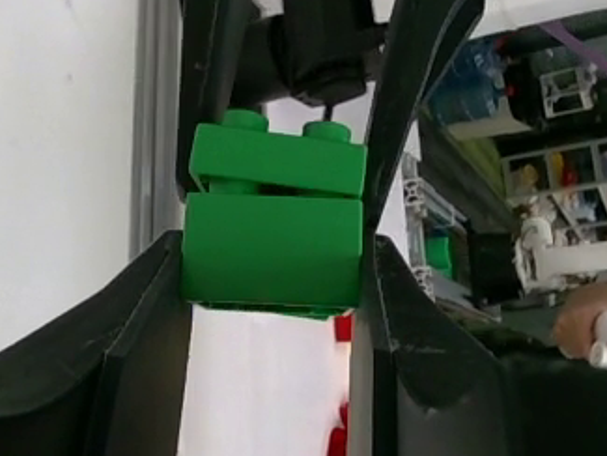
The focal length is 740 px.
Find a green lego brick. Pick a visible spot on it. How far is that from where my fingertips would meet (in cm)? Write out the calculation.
Where the fingertips would meet: at (253, 255), depth ~ 14.9 cm
Green lego brick: at (281, 255), depth ~ 13.1 cm
Forward = object depth - fingertip depth = 13.1 - 14.9 = -1.8 cm
Right of the fingertips ~ 0.6 cm
Down from the fingertips ~ -0.2 cm
Total distance = sqrt(forward**2 + right**2 + down**2) = sqrt((-1.8)**2 + 0.6**2 + (-0.2)**2) = 1.9 cm
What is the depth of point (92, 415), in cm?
8.2
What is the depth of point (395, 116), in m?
0.144
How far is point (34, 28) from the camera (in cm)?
41.4
